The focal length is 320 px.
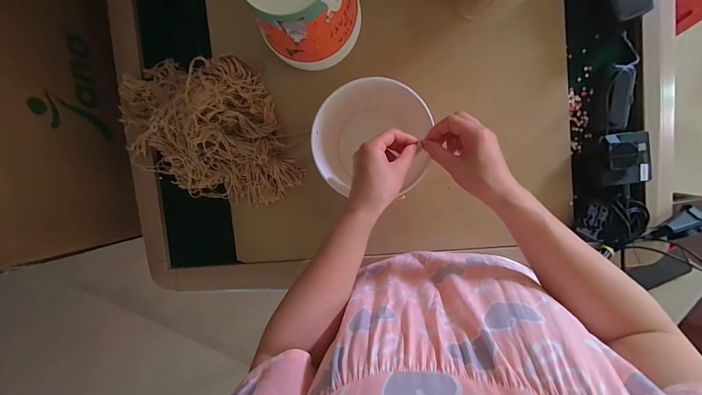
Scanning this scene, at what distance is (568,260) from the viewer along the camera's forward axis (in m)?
0.344

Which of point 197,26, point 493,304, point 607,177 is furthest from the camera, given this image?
point 197,26

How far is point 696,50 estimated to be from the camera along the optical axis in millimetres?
1152

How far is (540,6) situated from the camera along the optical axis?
1.663 ft

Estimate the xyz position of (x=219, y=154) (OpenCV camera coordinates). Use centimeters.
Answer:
(-22.1, -7.2, 53.9)

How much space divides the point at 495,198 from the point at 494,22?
0.328 metres

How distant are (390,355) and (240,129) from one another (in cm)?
42.6

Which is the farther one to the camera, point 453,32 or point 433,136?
point 453,32

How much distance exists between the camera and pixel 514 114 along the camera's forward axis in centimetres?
52.4

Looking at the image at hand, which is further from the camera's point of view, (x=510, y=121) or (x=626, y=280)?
(x=510, y=121)

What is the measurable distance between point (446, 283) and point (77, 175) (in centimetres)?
71.4

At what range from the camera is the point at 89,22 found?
668 mm

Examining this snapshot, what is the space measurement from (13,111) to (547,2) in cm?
87.8

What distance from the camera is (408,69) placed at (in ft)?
1.831

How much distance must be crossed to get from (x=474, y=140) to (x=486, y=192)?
6.1cm

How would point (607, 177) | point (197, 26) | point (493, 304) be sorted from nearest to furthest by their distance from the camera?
point (493, 304)
point (607, 177)
point (197, 26)

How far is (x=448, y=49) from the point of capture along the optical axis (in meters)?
0.536

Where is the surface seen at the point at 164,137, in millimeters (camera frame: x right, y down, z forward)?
(-320, -103, 551)

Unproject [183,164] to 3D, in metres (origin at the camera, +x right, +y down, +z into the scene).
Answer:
(-0.286, -0.057, 0.549)

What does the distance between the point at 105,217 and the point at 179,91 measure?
368 millimetres

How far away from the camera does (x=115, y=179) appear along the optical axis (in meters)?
0.716

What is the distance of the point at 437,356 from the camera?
0.905ft
